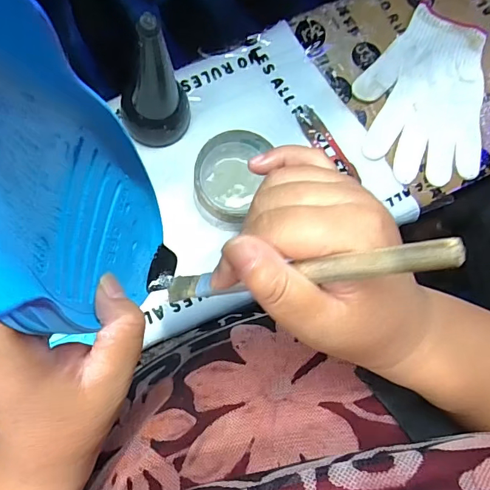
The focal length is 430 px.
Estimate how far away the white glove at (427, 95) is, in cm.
47.4
